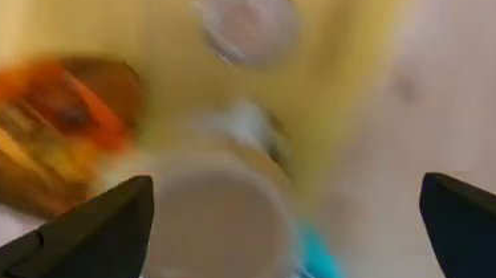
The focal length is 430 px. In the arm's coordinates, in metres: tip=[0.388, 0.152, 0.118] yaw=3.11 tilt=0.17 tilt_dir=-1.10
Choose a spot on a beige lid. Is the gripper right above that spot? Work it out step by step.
Beige lid: at (219, 232)
Spot straight below the gripper: (287, 103)
Error right in the image: about -0.020 m
Error up in the image: about -0.021 m
Image right, in the arm's axes = (cos(yaw), sin(yaw)) = (cos(3.11), sin(3.11)) = (-1.000, 0.032)
Image up, in the arm's axes = (-sin(yaw), cos(yaw)) = (-0.032, -1.000)
Move = error right * image right + error up * image up = -0.020 * (-1.000, 0.032) + (-0.021) * (-0.032, -1.000) = (0.021, 0.020) m
Goal = tip + move = (0.388, 0.152) + (0.021, 0.020) = (0.409, 0.172) m
Length of the move = sqrt(0.021^2 + 0.020^2) = 0.029 m
Lined up (within 0.02 m)? 0.029 >= 0.02, so no
